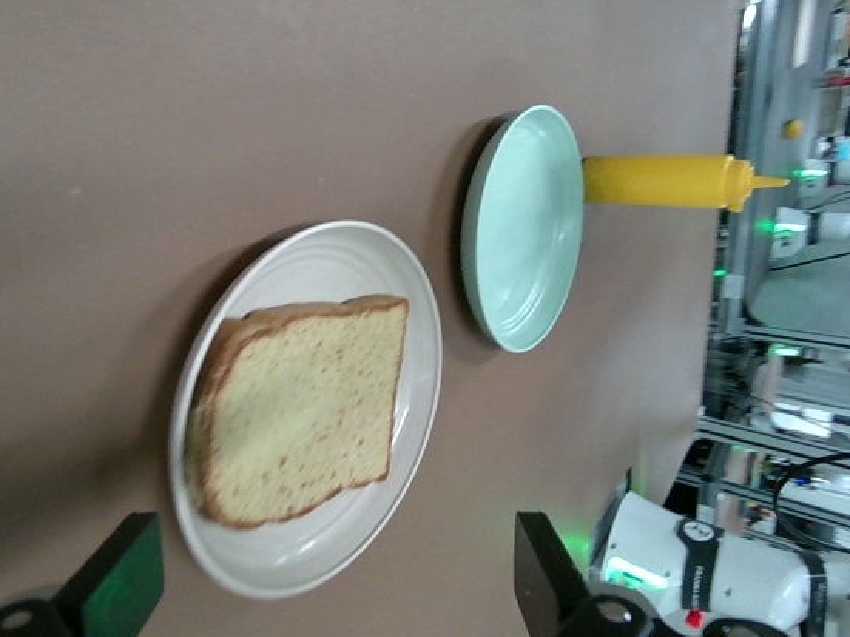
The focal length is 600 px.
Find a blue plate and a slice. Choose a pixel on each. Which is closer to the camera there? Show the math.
Blue plate: pixel (522, 218), depth ≈ 52.4 cm
Slice: pixel (292, 423), depth ≈ 30.4 cm
Comparison: 30.4 < 52.4
Closer: slice
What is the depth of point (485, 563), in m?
0.575
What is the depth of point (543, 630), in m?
0.121
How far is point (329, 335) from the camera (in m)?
0.314
